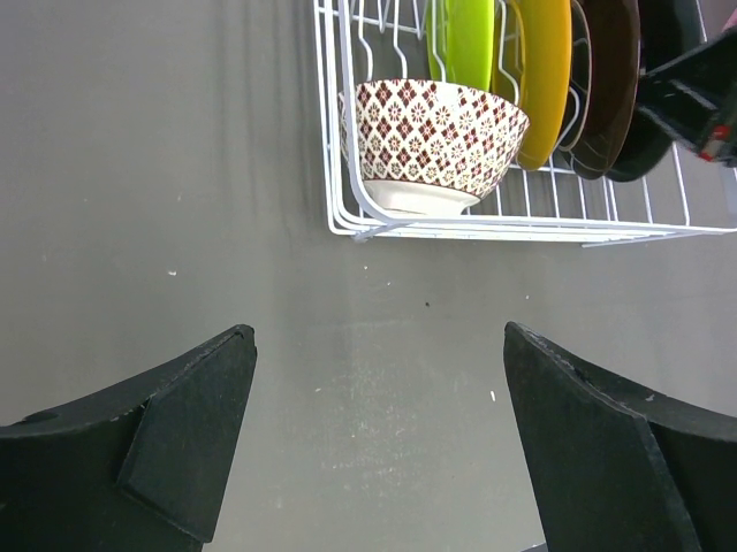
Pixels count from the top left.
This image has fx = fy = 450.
to avoid bumping into the beige bowl at x=439, y=143, should the gripper go left or right?
[1] right [2] left
Answer: 2
The dish rack at x=370, y=39 is fixed in place. Closer to the camera or farther from it: which way does the beige bowl at x=439, y=143 have to go to reach it?
[1] farther [2] closer
Answer: 1
Select left or right: where is the plate at x=464, y=22 relative to the gripper in the picture?
[1] right [2] left
Answer: 1
fingertips past the plate at x=464, y=22 after moving the gripper 20 inches forward?
[1] Yes [2] No
Answer: 1
